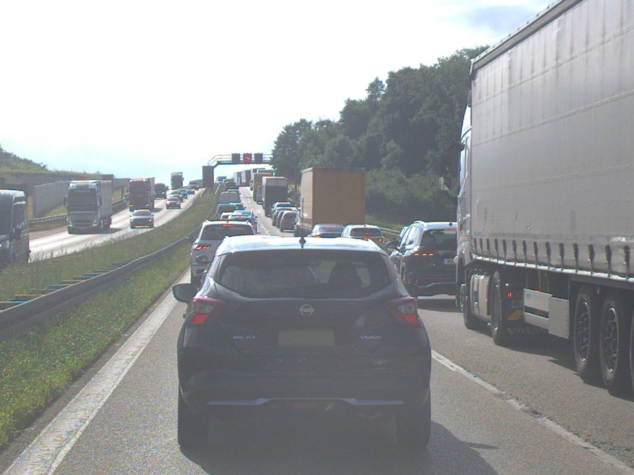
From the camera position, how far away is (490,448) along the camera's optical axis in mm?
12587

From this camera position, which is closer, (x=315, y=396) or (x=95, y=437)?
(x=315, y=396)

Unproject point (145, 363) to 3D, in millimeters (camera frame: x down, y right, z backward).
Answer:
(1414, -1927, -20086)

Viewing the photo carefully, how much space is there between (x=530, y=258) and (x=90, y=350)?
563 centimetres

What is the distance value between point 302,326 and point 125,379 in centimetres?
670

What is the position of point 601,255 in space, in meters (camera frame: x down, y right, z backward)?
(0.17, 2.72, -17.18)

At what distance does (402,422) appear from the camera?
474 inches

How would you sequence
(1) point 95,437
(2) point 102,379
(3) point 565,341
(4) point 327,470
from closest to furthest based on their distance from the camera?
(4) point 327,470
(1) point 95,437
(2) point 102,379
(3) point 565,341

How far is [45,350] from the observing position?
17344 mm

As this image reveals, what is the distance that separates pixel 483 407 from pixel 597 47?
431 cm

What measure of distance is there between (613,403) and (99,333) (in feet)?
23.5

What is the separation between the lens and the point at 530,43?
21927 millimetres

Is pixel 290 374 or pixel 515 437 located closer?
pixel 290 374

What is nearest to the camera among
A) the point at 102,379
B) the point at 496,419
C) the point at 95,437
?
the point at 95,437

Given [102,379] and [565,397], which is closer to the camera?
[565,397]

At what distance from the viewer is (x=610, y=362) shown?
17339mm

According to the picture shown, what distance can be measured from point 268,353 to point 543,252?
9661mm

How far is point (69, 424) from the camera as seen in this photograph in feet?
45.1

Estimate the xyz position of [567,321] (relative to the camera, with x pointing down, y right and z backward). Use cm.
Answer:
(90, 270, -1936)

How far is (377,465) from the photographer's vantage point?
11660 mm

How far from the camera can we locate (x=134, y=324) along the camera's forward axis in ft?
82.2

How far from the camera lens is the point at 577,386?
692 inches

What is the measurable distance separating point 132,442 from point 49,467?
4.73 ft
